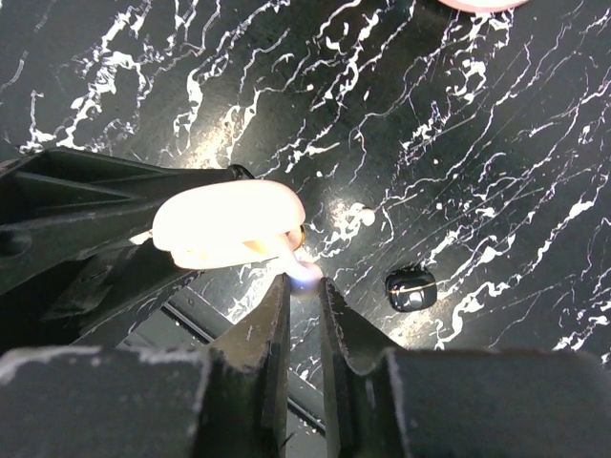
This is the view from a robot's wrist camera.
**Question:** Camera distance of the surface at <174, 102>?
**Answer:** It's about 15.5 in away.

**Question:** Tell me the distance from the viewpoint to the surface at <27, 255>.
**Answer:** Approximately 4.5 in.

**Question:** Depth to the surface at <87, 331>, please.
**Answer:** Around 5.3 in.

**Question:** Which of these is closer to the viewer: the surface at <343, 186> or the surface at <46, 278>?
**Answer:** Should be the surface at <46, 278>.

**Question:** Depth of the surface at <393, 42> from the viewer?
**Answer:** Its depth is about 15.0 in.

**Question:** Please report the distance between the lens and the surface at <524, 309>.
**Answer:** Its depth is about 17.0 in.

